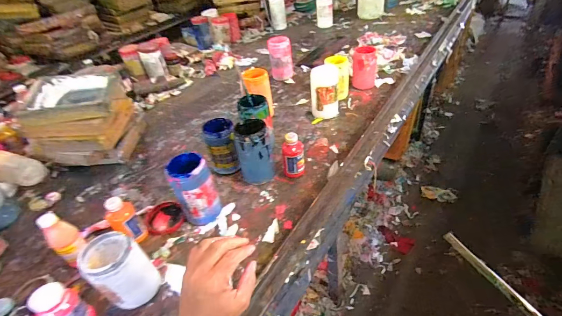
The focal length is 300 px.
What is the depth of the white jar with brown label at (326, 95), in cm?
107.5
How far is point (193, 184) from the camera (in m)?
0.701
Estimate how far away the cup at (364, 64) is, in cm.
121.8
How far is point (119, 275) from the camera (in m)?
0.552
